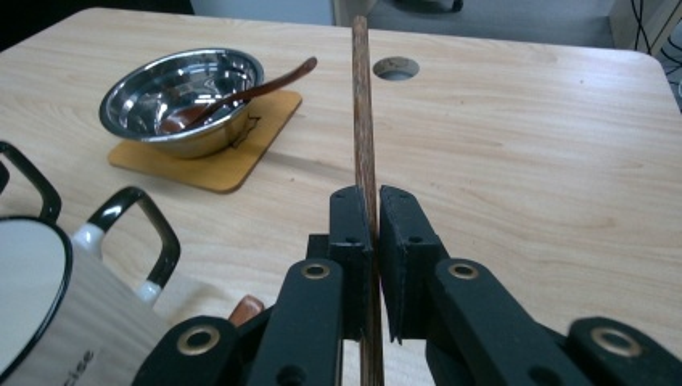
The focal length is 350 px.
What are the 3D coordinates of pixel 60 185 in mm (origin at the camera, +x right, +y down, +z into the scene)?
(-241, -6, 299)

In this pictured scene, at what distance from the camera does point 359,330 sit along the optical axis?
3.11 inches

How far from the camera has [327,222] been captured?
24.9 centimetres

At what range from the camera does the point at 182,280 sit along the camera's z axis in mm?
228

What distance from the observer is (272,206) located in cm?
26.3

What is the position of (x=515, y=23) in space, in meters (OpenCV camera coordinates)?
(0.829, -0.800, 1.636)

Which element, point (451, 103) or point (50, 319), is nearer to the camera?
point (50, 319)

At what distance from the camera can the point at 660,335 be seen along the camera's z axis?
18.3 cm

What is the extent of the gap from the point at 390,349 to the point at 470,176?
0.144 meters

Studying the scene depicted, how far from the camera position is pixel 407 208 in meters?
0.090

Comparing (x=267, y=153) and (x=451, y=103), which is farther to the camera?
(x=451, y=103)

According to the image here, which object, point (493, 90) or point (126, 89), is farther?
point (493, 90)

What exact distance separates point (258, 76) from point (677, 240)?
31.7cm

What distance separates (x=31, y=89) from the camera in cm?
41.6

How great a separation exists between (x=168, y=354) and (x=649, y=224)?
28.6 cm

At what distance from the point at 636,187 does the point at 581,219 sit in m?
0.055

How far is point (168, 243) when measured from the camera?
0.660ft
